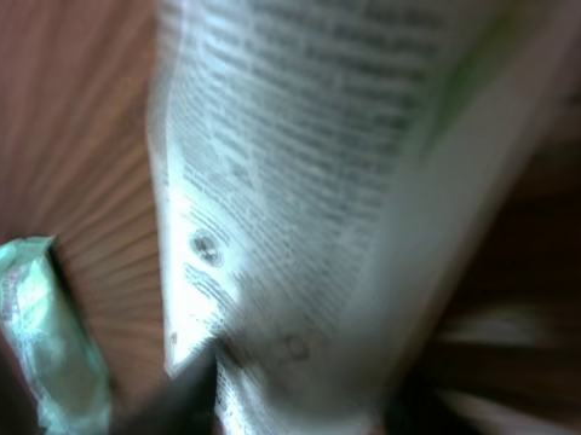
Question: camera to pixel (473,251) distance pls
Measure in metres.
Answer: Around 0.073 metres.

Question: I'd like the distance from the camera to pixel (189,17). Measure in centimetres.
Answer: The camera is 8.9 centimetres from pixel (189,17).

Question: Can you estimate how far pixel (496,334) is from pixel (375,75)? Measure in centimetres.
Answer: Estimated: 5.7 centimetres.

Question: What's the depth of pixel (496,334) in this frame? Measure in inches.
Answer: 3.1 inches, roughly.

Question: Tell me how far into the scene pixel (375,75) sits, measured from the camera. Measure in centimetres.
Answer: The depth is 6.4 centimetres.

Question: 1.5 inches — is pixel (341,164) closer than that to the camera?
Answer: no

